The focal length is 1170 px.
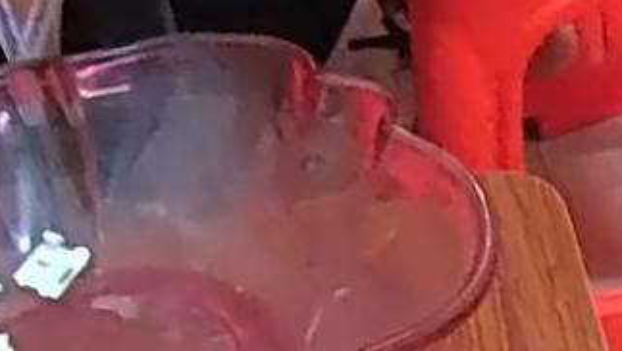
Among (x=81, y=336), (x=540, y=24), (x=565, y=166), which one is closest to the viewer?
(x=81, y=336)

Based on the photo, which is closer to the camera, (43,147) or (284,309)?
(284,309)

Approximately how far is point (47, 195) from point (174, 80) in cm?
6.0

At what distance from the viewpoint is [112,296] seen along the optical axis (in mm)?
408

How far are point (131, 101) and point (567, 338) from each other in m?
0.180

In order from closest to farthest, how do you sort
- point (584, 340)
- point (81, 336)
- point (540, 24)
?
1. point (584, 340)
2. point (81, 336)
3. point (540, 24)

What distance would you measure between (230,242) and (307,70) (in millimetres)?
69

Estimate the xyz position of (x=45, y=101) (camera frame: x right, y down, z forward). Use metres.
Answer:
(-0.093, -0.026, 0.430)

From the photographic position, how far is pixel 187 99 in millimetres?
429

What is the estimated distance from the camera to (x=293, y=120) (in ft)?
1.301

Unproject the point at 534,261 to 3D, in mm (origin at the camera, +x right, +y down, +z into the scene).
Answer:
(73, 28, 378)

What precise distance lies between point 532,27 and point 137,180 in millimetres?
461

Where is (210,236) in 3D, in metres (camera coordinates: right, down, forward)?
(-0.035, 0.021, 0.417)

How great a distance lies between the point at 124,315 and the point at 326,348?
0.287ft

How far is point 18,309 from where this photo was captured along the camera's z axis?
409mm

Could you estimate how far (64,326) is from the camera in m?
0.402

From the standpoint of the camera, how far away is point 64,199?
42.8cm

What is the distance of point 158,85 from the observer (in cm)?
43.1

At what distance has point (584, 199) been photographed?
1313 millimetres

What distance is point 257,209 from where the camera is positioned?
1.360ft

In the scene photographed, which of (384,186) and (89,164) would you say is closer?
(384,186)

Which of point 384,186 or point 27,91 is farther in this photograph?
point 27,91
